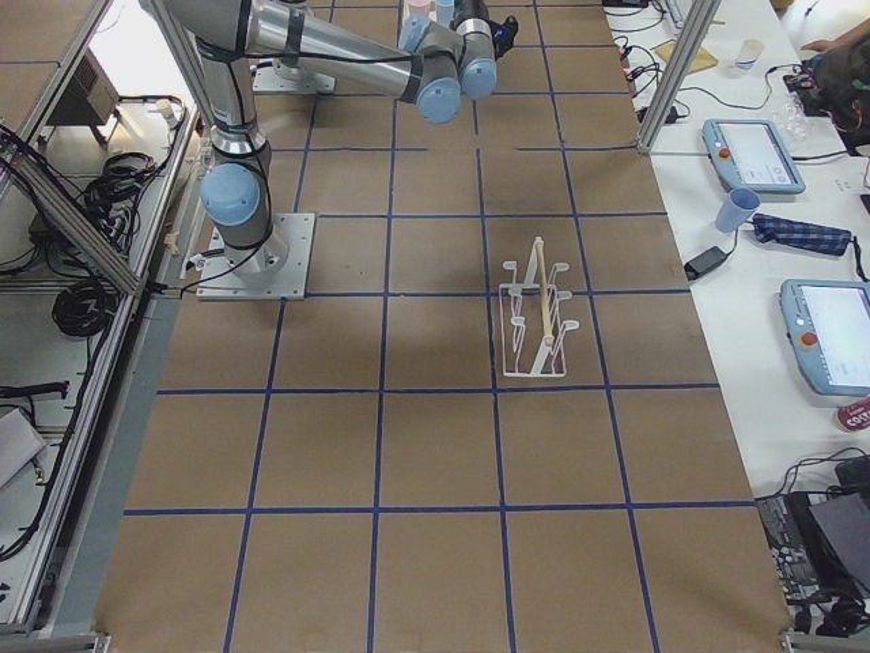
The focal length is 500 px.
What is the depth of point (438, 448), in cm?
100.3
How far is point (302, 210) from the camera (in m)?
1.307
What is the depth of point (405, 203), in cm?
132.0
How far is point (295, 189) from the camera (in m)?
1.346
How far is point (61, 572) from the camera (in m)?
1.619
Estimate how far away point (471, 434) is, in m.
1.014
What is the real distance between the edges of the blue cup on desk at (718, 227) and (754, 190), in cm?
13.0
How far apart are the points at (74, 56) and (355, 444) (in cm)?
163.1
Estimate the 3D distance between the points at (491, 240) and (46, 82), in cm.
146.6
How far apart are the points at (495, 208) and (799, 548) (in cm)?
95.7
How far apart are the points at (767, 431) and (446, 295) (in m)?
0.766
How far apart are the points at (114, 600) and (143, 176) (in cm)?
196.7
